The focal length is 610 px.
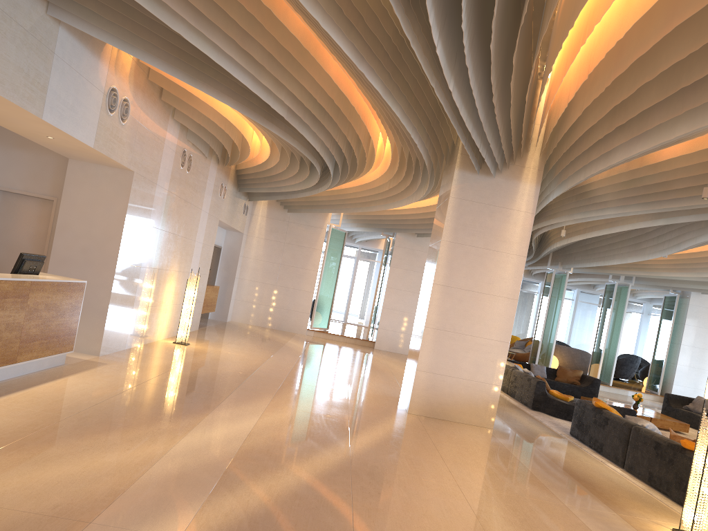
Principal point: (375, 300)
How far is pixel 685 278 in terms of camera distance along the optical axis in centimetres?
1601

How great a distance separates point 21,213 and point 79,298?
2.20 metres

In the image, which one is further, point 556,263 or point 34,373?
point 556,263

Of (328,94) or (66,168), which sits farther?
(66,168)

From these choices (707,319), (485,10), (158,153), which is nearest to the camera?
(485,10)

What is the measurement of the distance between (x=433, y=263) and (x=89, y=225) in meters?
4.85

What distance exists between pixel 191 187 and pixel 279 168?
232cm

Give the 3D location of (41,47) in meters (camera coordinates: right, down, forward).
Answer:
(-3.06, -2.33, 5.63)

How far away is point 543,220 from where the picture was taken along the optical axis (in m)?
11.9

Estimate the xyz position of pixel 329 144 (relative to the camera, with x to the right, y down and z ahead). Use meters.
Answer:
(-0.68, -2.33, 9.16)

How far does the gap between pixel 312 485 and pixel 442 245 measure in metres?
4.71

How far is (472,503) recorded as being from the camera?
16.7 feet

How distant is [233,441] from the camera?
18.3 ft

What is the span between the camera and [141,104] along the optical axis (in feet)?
27.0

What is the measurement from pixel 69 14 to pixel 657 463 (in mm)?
7596

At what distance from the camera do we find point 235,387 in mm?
8142

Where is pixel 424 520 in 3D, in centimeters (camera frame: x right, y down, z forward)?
(36, 161, 448)

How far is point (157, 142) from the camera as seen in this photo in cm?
913

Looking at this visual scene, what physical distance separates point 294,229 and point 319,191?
17.4 ft

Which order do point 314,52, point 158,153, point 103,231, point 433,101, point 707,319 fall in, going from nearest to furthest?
1. point 314,52
2. point 433,101
3. point 103,231
4. point 158,153
5. point 707,319

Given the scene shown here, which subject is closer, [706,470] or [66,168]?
[706,470]

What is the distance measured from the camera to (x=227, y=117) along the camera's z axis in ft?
32.6

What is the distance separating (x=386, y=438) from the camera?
6.87 metres
